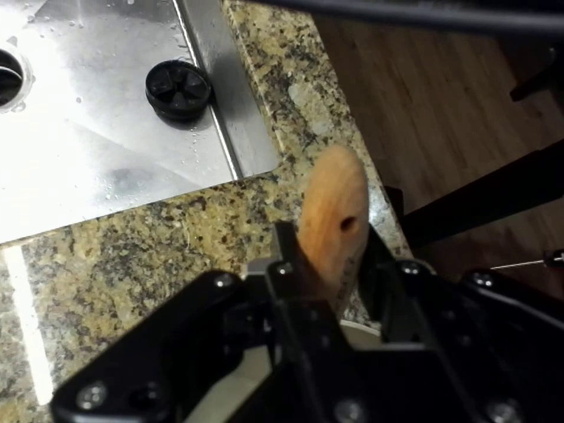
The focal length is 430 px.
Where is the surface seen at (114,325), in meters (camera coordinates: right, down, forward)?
(-0.135, 0.092, 0.337)

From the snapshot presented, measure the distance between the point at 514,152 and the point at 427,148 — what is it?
353 millimetres

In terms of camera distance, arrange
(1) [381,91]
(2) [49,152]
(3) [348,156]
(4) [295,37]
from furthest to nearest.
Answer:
(1) [381,91] > (2) [49,152] > (4) [295,37] > (3) [348,156]

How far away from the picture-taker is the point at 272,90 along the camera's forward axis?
1.430ft

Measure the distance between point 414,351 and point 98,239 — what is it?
0.313m

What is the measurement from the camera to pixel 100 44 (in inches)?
22.42

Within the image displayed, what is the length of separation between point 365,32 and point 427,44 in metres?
0.249

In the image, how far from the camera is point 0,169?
1.612ft

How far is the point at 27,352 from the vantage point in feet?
1.032

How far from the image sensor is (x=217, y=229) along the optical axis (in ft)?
1.253

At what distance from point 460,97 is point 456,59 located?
164mm

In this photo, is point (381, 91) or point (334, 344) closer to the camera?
point (334, 344)

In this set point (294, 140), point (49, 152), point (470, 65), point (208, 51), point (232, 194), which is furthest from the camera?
point (470, 65)

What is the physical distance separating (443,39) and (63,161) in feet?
5.264

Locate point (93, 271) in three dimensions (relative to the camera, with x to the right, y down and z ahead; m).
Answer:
(-0.155, 0.050, 0.343)

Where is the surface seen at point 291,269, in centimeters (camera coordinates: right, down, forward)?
(0.3, 1.7, 12.7)

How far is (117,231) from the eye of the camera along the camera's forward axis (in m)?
0.357

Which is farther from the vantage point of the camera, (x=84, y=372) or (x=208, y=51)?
(x=208, y=51)

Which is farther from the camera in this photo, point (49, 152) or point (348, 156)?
point (49, 152)

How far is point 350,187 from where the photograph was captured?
14.3 cm

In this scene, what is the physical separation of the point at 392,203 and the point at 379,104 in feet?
1.349

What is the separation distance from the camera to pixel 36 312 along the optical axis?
1.061 ft

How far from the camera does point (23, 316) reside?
1.050 feet
